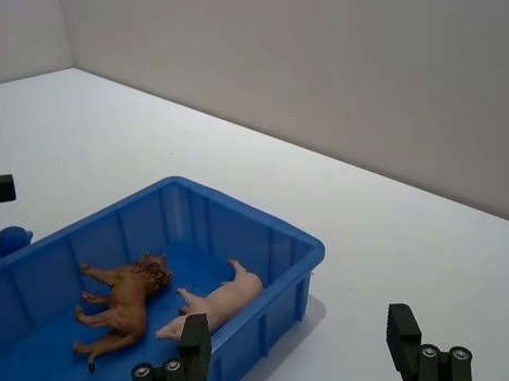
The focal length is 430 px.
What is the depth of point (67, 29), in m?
0.871
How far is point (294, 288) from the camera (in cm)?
32.9
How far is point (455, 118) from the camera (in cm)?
49.6
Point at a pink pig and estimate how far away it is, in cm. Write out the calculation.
Pixel: (236, 293)
Endpoints: (156, 332), (257, 277)
Size in the image = sqrt((257 - 156)^2 + (332 - 277)^2) = 115 px
Physical size: about 8.9 cm
Distance from the camera = focal length * physical size / size in the image = 430 * 8.9 / 115 = 33.3 cm
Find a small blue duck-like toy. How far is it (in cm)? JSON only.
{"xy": [12, 238], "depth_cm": 37.4}
